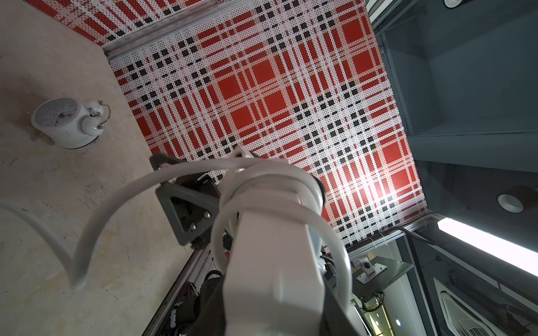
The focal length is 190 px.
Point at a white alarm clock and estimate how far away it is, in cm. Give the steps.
Location: (70, 120)
Edge pixels: (69, 148), (71, 99)
Apparent span = √((71 − 69)² + (148 − 99)²) = 49 px
Physical span ≈ 8.5 cm
Depth = focal length × physical span ÷ apparent span = 190 × 8.5 ÷ 49 = 33.0 cm
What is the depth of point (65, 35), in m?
0.492
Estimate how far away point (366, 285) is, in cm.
71.6
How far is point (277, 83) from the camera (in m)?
0.731
